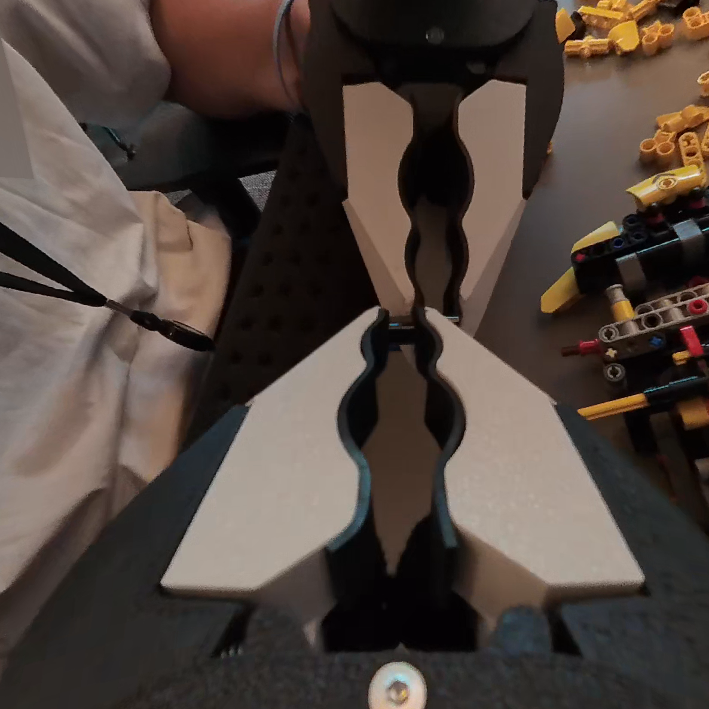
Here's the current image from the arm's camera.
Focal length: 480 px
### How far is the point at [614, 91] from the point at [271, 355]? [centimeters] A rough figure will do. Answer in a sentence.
The vector from the point at [614, 91] to the point at [271, 355] has a length of 24 cm.

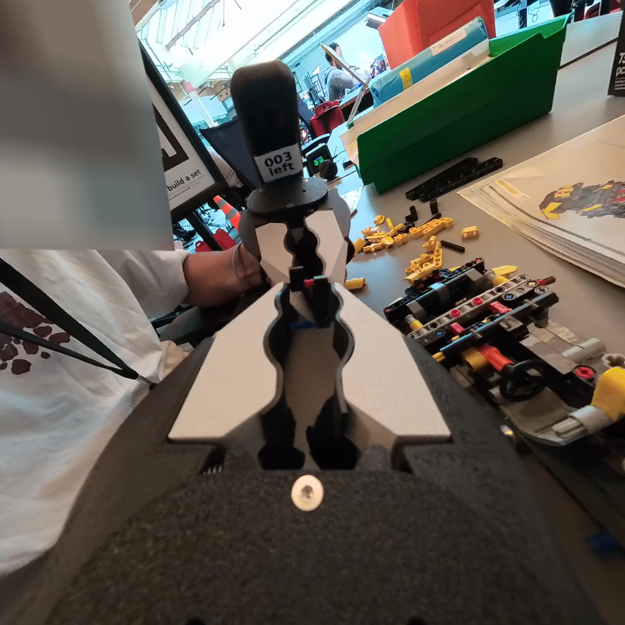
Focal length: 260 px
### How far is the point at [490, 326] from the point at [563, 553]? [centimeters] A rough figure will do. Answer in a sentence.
The vector from the point at [490, 326] to the point at [563, 553] has a length of 10 cm.

